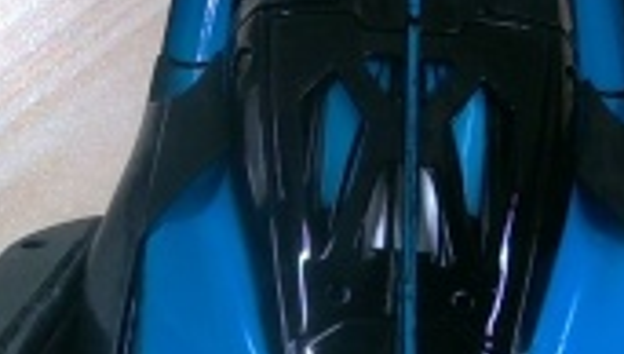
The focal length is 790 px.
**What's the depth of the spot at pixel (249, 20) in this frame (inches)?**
3.4 inches

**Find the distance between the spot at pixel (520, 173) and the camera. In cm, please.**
7.4 centimetres

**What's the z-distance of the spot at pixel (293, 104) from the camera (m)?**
0.077 metres

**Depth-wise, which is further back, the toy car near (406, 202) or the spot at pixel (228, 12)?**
the spot at pixel (228, 12)

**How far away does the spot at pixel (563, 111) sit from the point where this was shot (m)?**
0.080 metres

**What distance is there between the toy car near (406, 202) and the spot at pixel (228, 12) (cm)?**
3.6 centimetres

